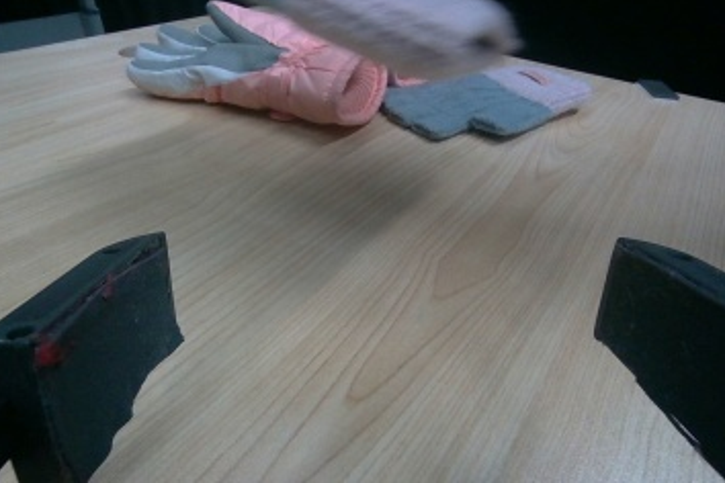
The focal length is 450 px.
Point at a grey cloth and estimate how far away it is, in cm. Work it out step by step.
Pixel: (445, 109)
Edge pixels: (384, 111), (537, 102)
Apparent span = sqrt((537 - 384)^2 + (111 - 102)^2) = 153 px
Actual span: about 11.4 cm
Depth = focal length * actual span / apparent span = 450 * 11.4 / 153 = 33.5 cm
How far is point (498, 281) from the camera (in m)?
0.19
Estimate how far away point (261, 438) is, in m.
0.13
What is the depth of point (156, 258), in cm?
8.4
